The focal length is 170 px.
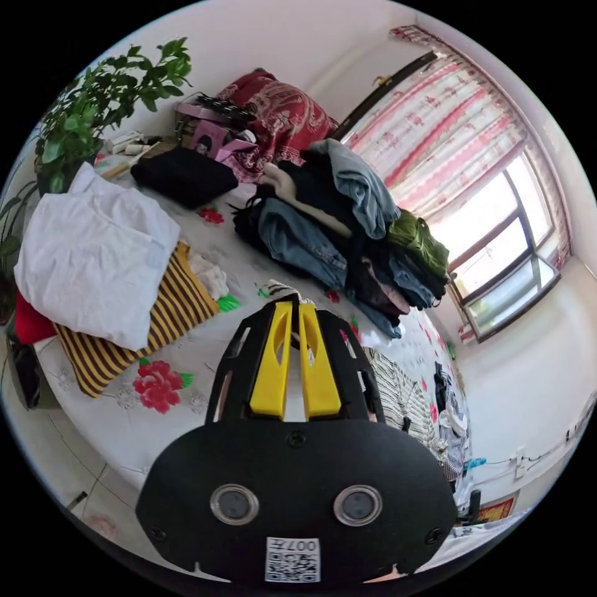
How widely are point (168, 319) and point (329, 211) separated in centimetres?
46.5

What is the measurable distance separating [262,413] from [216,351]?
29.1cm

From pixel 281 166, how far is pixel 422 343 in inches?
51.86

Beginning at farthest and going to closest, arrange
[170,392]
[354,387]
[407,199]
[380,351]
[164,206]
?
[407,199] → [380,351] → [164,206] → [170,392] → [354,387]

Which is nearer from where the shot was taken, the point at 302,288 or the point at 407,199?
the point at 302,288

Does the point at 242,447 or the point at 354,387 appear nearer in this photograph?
the point at 242,447

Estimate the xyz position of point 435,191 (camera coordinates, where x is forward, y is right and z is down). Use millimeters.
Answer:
(1369, 1530, -1264)

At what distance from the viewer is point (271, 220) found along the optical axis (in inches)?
16.95

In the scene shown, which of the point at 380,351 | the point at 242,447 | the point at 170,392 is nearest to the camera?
the point at 242,447

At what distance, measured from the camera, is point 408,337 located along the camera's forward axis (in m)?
0.924

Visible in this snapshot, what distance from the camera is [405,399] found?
0.580 metres

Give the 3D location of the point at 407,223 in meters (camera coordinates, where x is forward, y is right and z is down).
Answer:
(0.543, 0.399, -0.298)

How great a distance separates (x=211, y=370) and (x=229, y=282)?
0.725ft

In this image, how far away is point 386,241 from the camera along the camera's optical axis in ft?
1.763

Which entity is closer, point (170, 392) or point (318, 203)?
point (170, 392)

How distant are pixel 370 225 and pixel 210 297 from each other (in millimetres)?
457

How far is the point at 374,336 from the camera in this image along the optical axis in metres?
0.678

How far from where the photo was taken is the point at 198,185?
1.432ft

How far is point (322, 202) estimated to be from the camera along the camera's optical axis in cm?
43.5

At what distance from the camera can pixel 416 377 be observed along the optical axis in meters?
0.743

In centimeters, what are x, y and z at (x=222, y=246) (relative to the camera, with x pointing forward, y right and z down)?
(47.0, -22.6, -16.7)

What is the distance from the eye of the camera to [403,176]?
144.0cm

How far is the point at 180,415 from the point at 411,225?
84.8 cm
